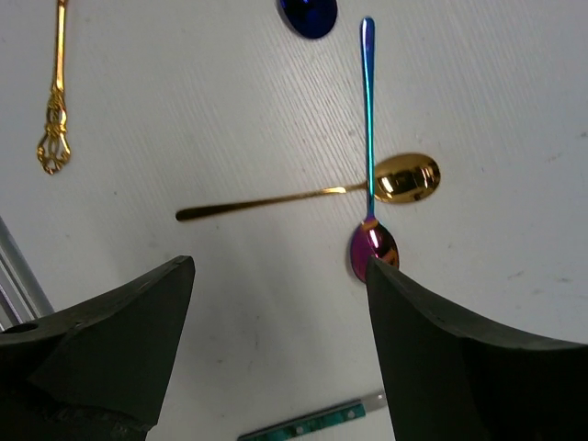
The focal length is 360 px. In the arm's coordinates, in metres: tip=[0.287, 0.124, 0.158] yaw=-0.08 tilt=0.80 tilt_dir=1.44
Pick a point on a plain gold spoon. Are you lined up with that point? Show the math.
Plain gold spoon: at (277, 198)
Spot straight below the gripper: (277, 229)
Gap right in the image ~ 0.000 m
Gap up in the image ~ 0.025 m
Image right, in the arm's axes = (cos(yaw), sin(yaw)) = (cos(-0.08), sin(-0.08)) = (0.997, -0.080)
Image up, in the arm's axes = (-sin(yaw), cos(yaw)) = (0.080, 0.997)
Move = gap right * image right + gap up * image up = 0.000 * (0.997, -0.080) + 0.025 * (0.080, 0.997) = (0.002, 0.025) m
Target = tip + move = (0.287, 0.124) + (0.002, 0.025) = (0.289, 0.149) m
Length of the move = sqrt(0.002**2 + 0.025**2) = 0.025 m
Lined up (within 0.02 m)? 0.025 >= 0.02, so no
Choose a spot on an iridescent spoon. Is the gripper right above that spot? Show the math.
Iridescent spoon: at (367, 120)
Spot straight below the gripper: (277, 229)
Gap right in the image ~ 0.071 m
Gap up in the image ~ 0.088 m
Image right, in the arm's axes = (cos(yaw), sin(yaw)) = (cos(-0.08), sin(-0.08)) = (0.997, -0.080)
Image up, in the arm's axes = (-sin(yaw), cos(yaw)) = (0.080, 0.997)
Move = gap right * image right + gap up * image up = 0.071 * (0.997, -0.080) + 0.088 * (0.080, 0.997) = (0.078, 0.082) m
Target = tip + move = (0.287, 0.124) + (0.078, 0.082) = (0.365, 0.206) m
Length of the move = sqrt(0.078**2 + 0.082**2) = 0.113 m
Lined up (within 0.02 m)? 0.113 >= 0.02, so no
